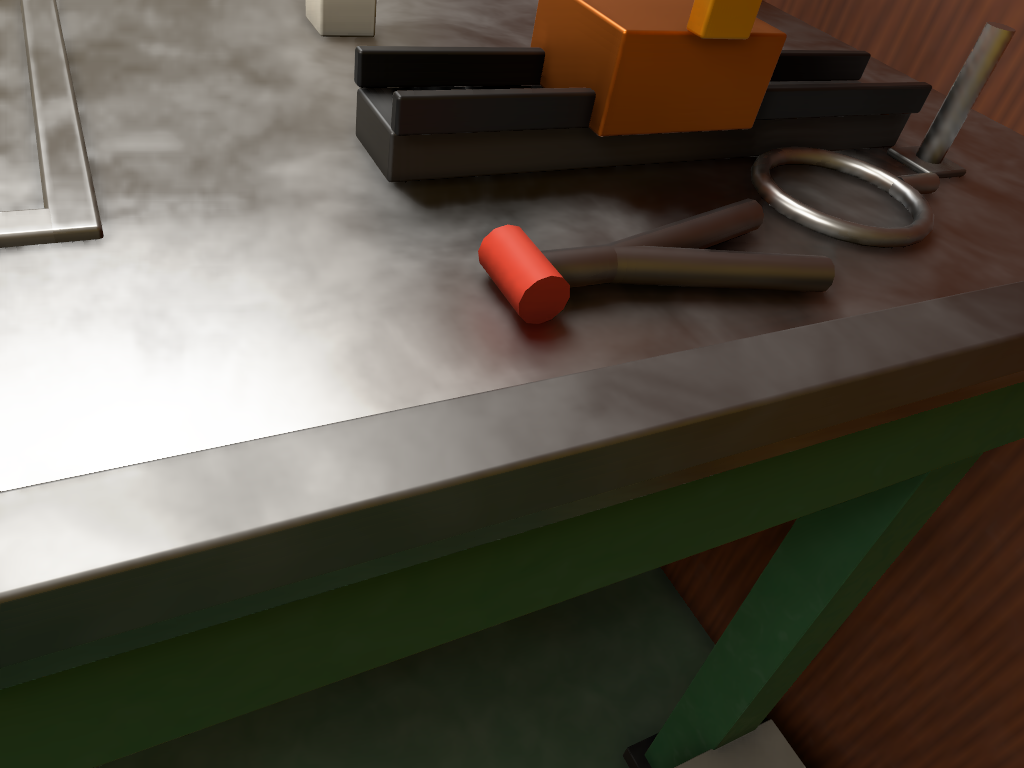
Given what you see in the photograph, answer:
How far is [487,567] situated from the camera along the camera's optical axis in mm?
302

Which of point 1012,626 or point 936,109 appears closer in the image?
point 936,109

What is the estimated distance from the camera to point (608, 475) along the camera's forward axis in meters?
0.226

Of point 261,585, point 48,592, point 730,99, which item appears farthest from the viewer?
point 730,99

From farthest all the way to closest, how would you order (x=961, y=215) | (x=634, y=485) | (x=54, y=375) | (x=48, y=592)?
(x=961, y=215), (x=634, y=485), (x=54, y=375), (x=48, y=592)

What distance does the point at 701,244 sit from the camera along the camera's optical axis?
34.3cm

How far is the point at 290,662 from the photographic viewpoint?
0.283m

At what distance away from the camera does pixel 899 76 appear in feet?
2.093

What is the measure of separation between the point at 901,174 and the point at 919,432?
0.166m

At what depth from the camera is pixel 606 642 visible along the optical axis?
1.164 m

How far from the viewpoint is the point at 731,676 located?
823 millimetres

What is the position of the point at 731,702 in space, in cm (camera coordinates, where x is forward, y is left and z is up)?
(83.1, -23.7, -34.4)

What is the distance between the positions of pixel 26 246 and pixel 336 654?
187 millimetres

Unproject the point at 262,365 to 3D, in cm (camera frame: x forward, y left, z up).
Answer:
(25.1, 8.1, 0.6)

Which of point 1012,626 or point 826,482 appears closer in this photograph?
point 826,482

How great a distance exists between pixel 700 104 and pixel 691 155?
0.044 meters

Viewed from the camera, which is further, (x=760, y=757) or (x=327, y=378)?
(x=760, y=757)

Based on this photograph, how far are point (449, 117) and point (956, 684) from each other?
32.53 inches

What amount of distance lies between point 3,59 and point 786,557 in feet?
2.261

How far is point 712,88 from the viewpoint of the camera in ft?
1.261

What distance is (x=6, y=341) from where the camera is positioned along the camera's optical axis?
240 mm

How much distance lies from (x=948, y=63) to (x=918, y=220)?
425 millimetres

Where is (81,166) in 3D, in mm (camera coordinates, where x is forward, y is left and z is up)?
(313, 175, 88)
